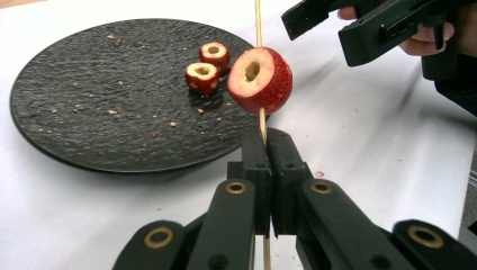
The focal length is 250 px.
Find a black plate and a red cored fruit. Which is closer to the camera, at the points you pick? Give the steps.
Black plate: pixel (101, 93), depth ≈ 20.3 cm
Red cored fruit: pixel (260, 83), depth ≈ 9.3 cm
Depths: 9.3 < 20.3
Answer: red cored fruit
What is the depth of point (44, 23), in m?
0.289
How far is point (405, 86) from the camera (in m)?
0.283
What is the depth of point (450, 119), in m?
0.250
